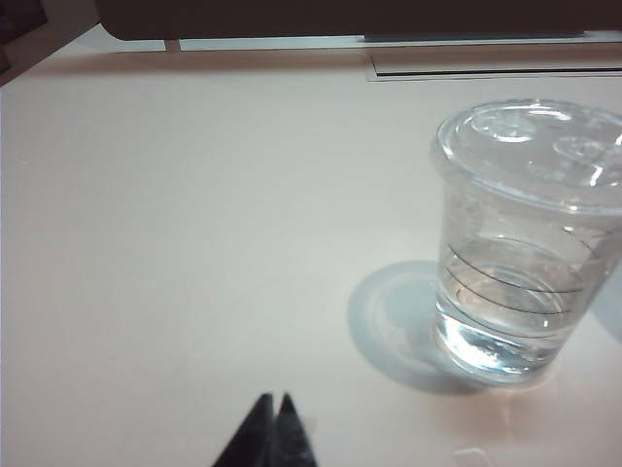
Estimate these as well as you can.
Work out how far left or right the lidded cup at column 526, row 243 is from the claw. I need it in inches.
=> right by 3.5 in
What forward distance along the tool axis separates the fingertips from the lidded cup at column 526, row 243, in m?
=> about 0.084 m
